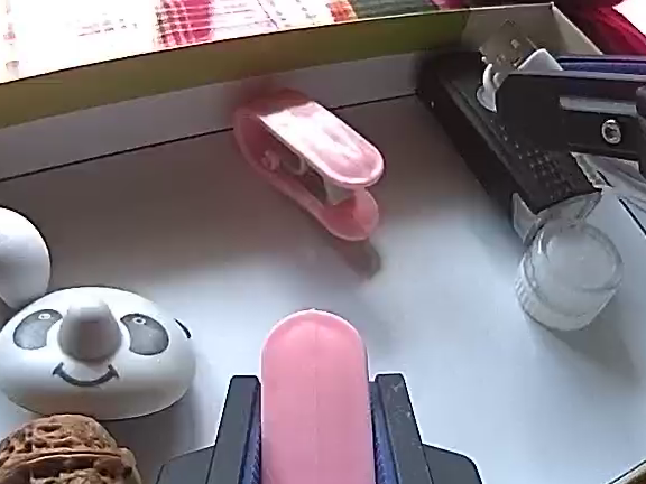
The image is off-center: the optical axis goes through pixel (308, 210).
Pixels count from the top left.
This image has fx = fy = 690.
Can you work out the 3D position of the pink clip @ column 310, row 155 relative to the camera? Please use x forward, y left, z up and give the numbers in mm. [178, 1, 17]
